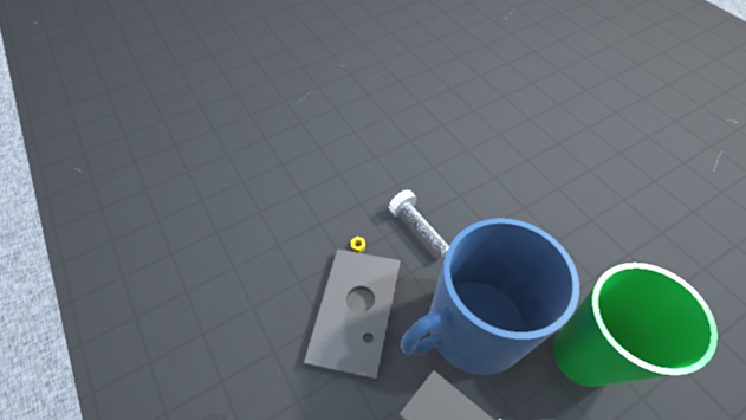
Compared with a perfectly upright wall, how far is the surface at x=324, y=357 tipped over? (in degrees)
approximately 90°
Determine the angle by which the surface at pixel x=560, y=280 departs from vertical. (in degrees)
approximately 0°
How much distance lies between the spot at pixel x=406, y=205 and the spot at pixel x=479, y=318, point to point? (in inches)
approximately 5 in
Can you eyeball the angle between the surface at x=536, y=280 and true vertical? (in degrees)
approximately 0°
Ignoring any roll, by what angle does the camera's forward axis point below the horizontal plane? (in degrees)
approximately 55°
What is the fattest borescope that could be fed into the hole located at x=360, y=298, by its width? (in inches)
approximately 1 in
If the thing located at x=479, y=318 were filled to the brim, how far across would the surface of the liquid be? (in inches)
approximately 3 in
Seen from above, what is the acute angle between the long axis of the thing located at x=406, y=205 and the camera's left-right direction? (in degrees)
approximately 56°
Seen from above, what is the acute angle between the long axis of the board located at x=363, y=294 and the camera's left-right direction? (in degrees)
approximately 78°
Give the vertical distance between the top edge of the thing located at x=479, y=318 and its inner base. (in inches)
approximately 4 in
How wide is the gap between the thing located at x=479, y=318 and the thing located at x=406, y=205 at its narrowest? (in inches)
approximately 1 in
